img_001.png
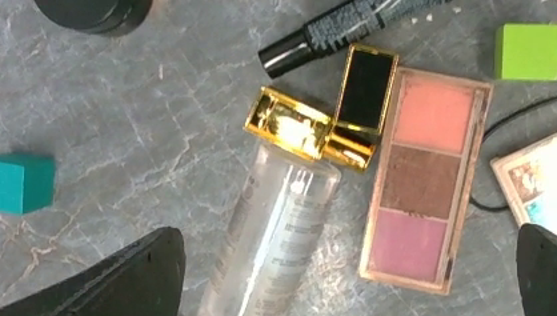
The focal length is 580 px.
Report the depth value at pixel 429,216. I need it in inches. 11
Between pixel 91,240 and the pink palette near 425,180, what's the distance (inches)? 7
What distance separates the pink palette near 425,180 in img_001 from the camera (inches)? 11
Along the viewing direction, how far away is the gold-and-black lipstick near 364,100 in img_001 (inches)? 10
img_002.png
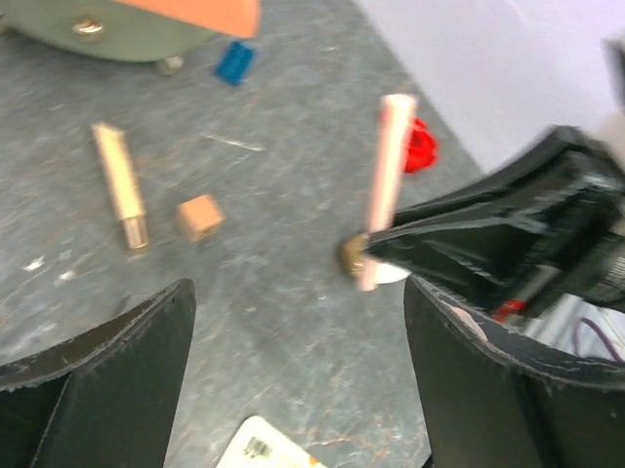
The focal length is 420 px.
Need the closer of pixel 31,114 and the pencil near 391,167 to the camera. pencil near 391,167
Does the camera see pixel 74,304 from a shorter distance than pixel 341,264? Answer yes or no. Yes
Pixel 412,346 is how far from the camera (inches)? 5
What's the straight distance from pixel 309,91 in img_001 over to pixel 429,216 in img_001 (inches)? 3
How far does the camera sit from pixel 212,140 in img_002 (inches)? 18
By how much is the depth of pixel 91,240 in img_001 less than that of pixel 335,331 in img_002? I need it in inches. 4
